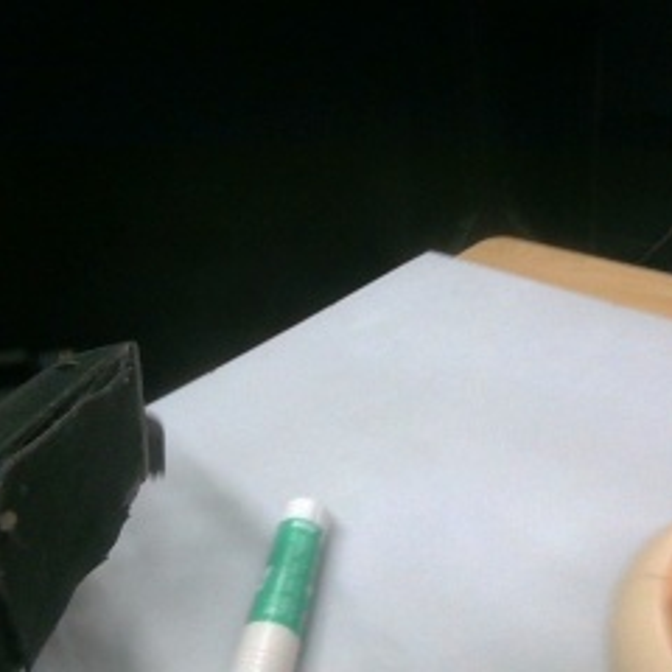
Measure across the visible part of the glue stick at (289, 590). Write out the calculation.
True size: about 2.4 cm
Edges: (263, 583), (314, 597)
Apparent size = sqrt((314 - 263)^2 + (597 - 583)^2) = 53 px
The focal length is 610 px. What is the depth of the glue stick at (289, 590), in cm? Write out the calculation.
Depth = focal length * true size / apparent size = 610 * 2.4 / 53 = 27.6 cm
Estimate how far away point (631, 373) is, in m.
0.392
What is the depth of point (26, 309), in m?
0.860
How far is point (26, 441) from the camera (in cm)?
6.4
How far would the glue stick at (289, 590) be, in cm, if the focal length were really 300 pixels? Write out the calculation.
Depth = focal length * true size / apparent size = 300 * 2.4 / 53 = 13.6 cm
